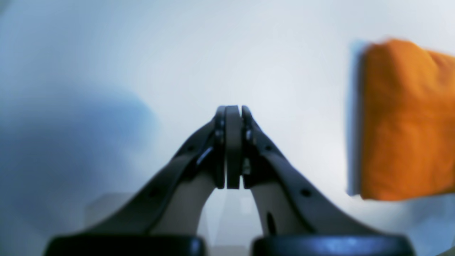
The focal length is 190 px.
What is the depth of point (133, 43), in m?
0.18
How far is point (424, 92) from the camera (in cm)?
18.1
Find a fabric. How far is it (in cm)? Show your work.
Pixel: (408, 138)
Edges: (407, 41), (407, 198)
Span in pixels = 198 - 41 = 157 px
Real span: about 15.4 cm
Distance from the camera = focal length * real span / span in pixels = 190 * 15.4 / 157 = 18.6 cm
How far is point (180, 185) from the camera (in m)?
0.07
